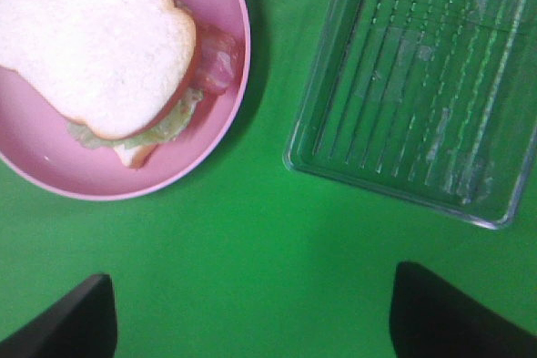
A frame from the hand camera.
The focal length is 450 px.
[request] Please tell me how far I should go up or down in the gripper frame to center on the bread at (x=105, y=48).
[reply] 4.9 centimetres up
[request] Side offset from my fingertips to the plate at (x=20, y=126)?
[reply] 16.0 centimetres left
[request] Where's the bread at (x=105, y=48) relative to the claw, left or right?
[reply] left
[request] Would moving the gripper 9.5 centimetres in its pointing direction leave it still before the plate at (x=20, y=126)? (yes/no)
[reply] yes
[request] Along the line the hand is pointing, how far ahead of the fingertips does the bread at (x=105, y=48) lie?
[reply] 19.4 centimetres
